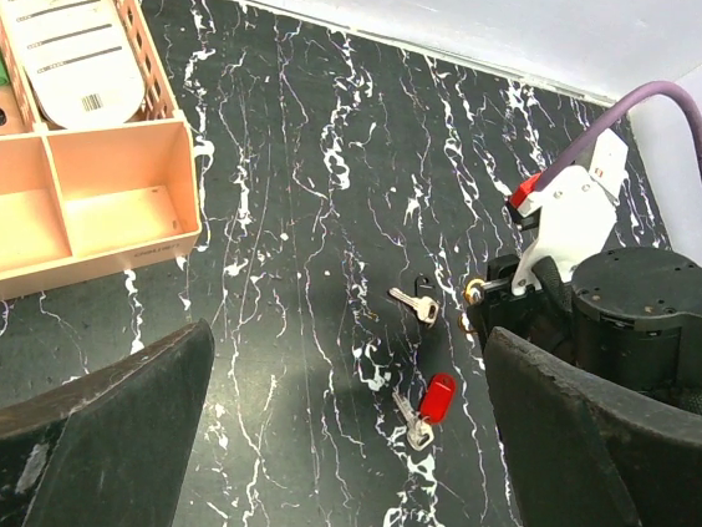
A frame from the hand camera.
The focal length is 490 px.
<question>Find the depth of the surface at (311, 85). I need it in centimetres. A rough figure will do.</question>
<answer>50 centimetres</answer>
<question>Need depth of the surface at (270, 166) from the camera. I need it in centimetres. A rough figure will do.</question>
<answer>44 centimetres</answer>
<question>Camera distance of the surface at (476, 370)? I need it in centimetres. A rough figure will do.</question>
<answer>47 centimetres</answer>
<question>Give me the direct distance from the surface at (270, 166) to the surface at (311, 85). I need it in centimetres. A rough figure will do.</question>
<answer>11 centimetres</answer>
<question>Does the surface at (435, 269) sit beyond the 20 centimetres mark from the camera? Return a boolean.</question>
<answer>True</answer>
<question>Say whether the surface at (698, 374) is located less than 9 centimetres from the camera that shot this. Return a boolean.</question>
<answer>False</answer>
